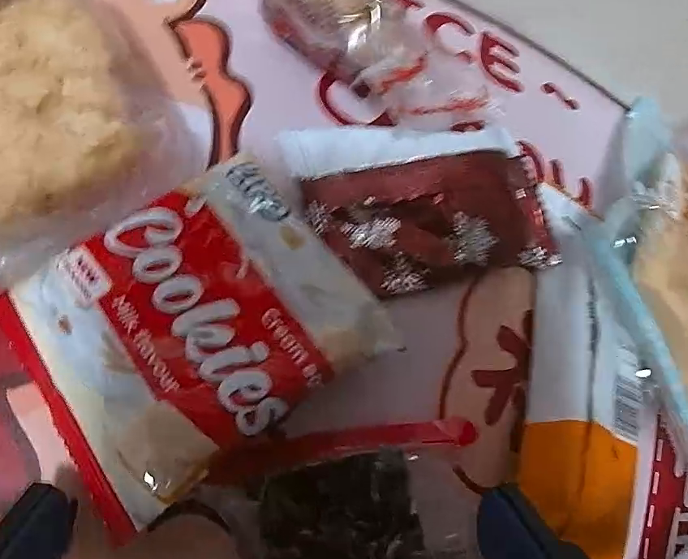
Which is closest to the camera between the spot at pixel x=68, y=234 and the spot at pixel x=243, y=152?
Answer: The spot at pixel x=68, y=234
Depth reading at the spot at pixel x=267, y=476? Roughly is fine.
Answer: 101 mm
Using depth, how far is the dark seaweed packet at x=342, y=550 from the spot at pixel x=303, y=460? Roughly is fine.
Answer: 23 mm
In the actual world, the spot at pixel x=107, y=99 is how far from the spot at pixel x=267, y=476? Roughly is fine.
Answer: 96 mm
